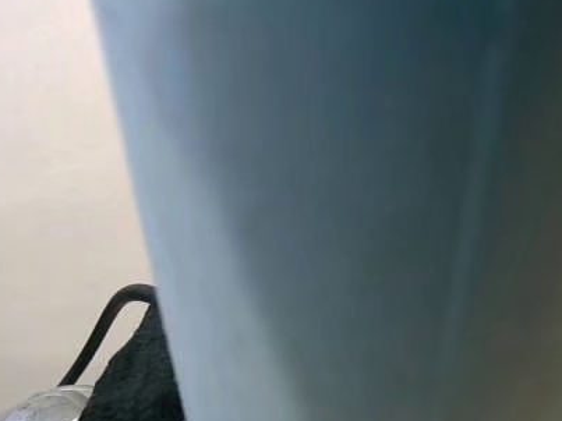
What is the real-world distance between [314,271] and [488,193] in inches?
0.63

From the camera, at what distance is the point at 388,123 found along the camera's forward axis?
0.04 meters

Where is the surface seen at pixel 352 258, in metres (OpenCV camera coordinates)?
(0.006, 0.004, 0.048)

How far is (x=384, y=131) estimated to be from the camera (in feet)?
0.14

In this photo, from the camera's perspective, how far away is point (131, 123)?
5.9 centimetres

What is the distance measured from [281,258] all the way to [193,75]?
0.02 meters

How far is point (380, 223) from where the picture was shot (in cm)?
4.6

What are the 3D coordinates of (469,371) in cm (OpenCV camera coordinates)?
(1.7, 1.5, 5.1)

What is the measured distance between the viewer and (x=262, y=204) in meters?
0.05

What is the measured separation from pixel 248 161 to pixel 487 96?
2.0cm

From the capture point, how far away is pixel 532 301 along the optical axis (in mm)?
47

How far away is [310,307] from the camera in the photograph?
0.168 feet

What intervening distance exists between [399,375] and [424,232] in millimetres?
15

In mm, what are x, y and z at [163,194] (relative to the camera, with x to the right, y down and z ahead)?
(-12, -2, 57)

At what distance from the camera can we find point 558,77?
4.0cm

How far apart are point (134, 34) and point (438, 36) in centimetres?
2.8

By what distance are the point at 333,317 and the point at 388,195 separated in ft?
0.04

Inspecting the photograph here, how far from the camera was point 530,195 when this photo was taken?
43mm
